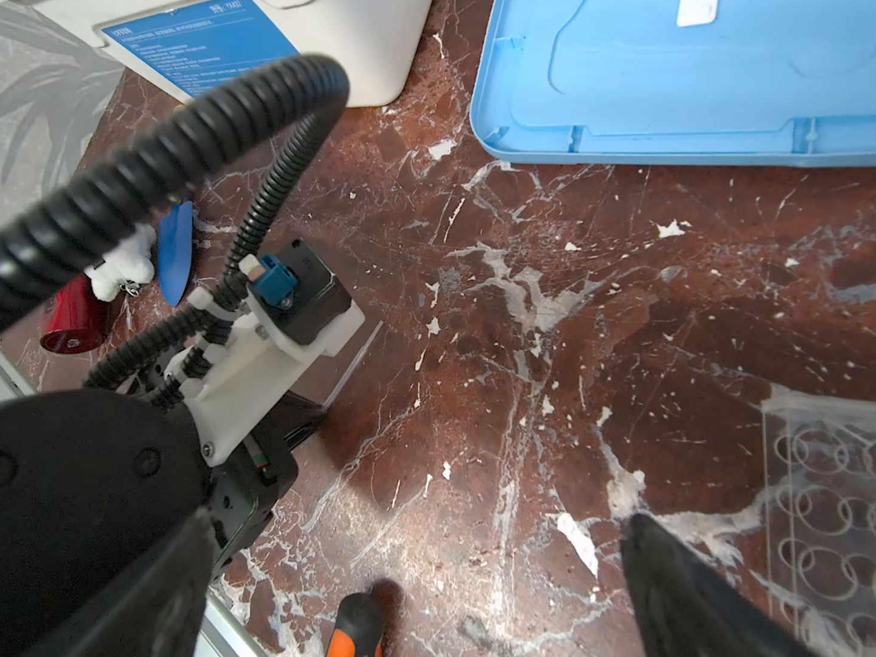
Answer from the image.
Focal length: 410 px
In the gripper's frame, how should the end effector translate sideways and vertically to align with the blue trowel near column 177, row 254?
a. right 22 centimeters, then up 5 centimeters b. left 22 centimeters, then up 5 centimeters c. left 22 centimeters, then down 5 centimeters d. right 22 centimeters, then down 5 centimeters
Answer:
c
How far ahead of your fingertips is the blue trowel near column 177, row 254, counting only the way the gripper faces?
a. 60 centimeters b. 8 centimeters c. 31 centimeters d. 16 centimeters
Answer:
c
